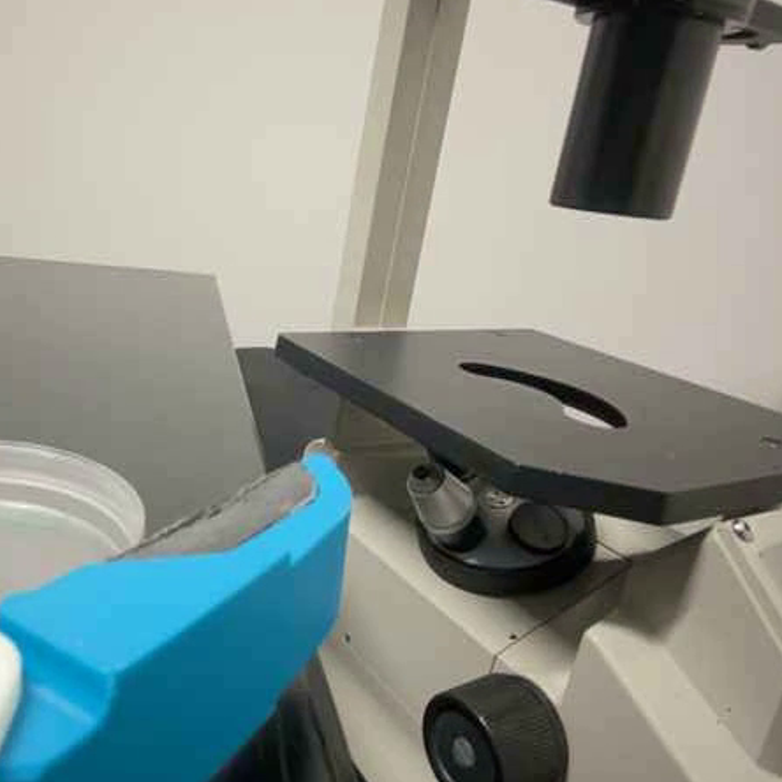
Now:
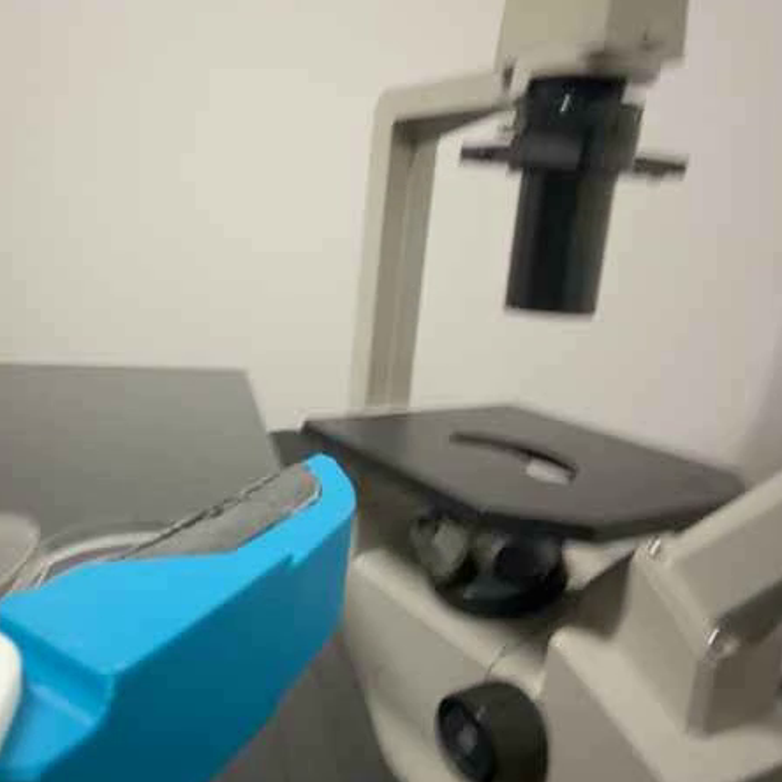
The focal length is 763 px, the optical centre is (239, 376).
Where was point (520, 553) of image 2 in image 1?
[542, 515]
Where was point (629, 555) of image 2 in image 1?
[702, 532]
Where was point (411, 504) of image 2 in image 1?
[402, 443]
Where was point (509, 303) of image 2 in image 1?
[558, 199]
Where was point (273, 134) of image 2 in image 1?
[262, 5]
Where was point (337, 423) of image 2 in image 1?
[319, 341]
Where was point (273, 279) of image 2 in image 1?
[252, 178]
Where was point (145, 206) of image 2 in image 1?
[109, 82]
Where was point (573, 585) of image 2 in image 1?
[602, 555]
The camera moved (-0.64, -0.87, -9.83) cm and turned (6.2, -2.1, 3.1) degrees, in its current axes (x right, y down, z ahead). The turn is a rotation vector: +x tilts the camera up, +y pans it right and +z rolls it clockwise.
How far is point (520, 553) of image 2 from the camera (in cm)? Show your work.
In image 1: (542, 515)
Lens distortion: small
With the camera's turn undone = (542, 515) rotated by (-6.2, 2.1, -3.1) degrees = (593, 587)
Shift in x = 593 − 520 = 73 px
Pixels from centre = 593 − 239 = 354 px
Depth = (focal length × move right − pixels from centre × move ahead) / shift = (763 × (-0.64) − 354 × (-9.83)) / 73 = (-488.32 − (-3479.82)) / 73 = 2991.5 / 73 = 41.0 cm
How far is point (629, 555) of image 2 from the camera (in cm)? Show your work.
In image 1: (702, 532)
Lens distortion: small
With the camera's turn undone = (702, 532) rotated by (-6.2, 2.1, -3.1) degrees = (765, 597)
Shift in x = 765 − 629 = 136 px
Pixels from centre = 765 − 239 = 526 px
Depth = (focal length × move right − pixels from centre × move ahead) / shift = (763 × (-0.64) − 526 × (-9.83)) / 136 = (-488.32 − (-5170.58)) / 136 = 4682.26 / 136 = 34.4 cm
